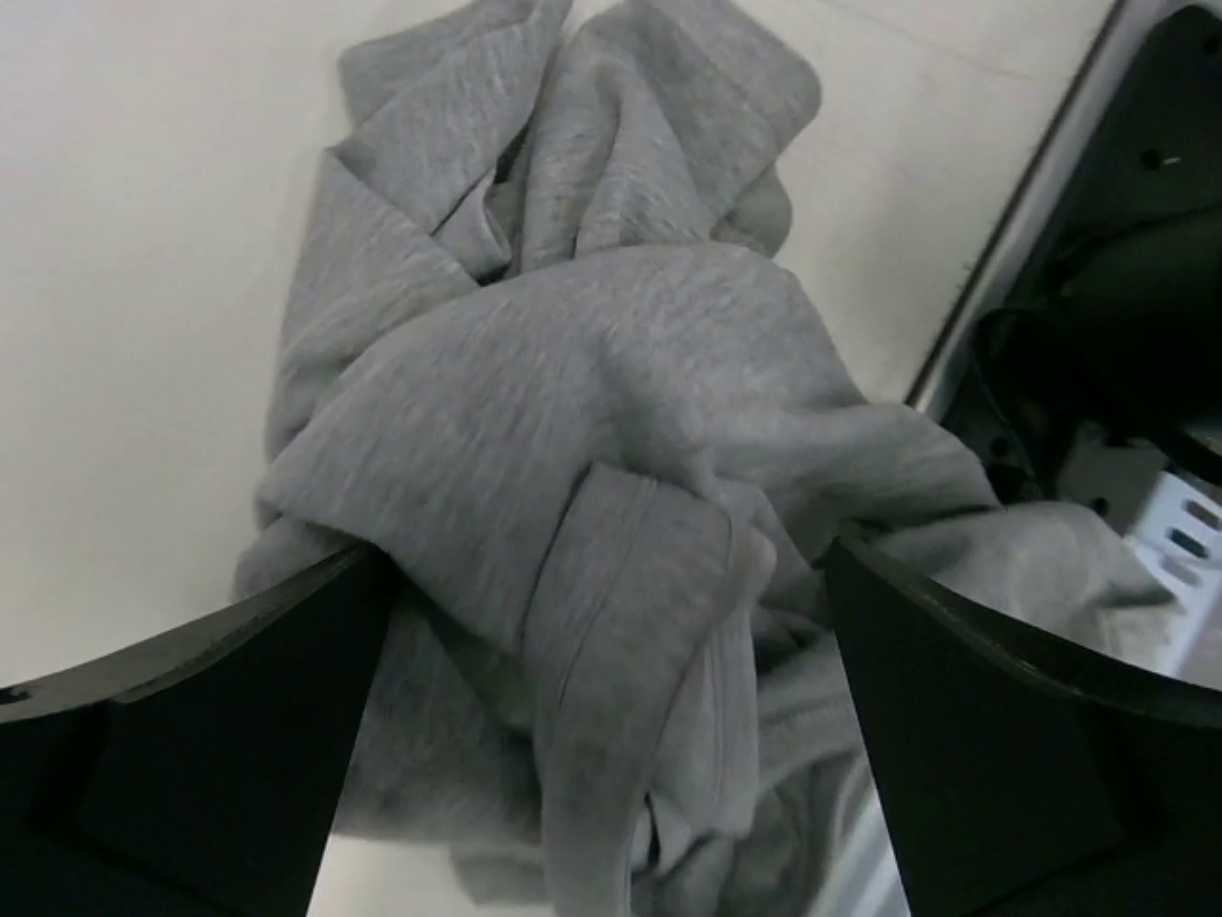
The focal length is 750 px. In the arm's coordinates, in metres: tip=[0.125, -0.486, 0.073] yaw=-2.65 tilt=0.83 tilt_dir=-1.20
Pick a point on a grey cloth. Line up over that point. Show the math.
Grey cloth: pixel (558, 386)
Going straight down, the gripper lands at: (606, 556)
Offset right in the picture ≈ -0.009 m
Offset up in the picture ≈ 0.033 m
Picture right, in the arm's axes = (cos(yaw), sin(yaw)) = (cos(-2.65), sin(-2.65)) = (-0.882, -0.472)
Picture up, in the arm's axes = (-sin(yaw), cos(yaw)) = (0.472, -0.882)
Move = offset right * picture right + offset up * picture up = -0.009 * (-0.882, -0.472) + 0.033 * (0.472, -0.882) = (0.024, -0.025) m
Goal = tip + move = (0.125, -0.486) + (0.024, -0.025) = (0.149, -0.511) m
Distance to move = sqrt(0.024^2 + (-0.025)^2) = 0.035 m
Lined up to begin with (within 0.02 m)? 0.035 >= 0.02, so no
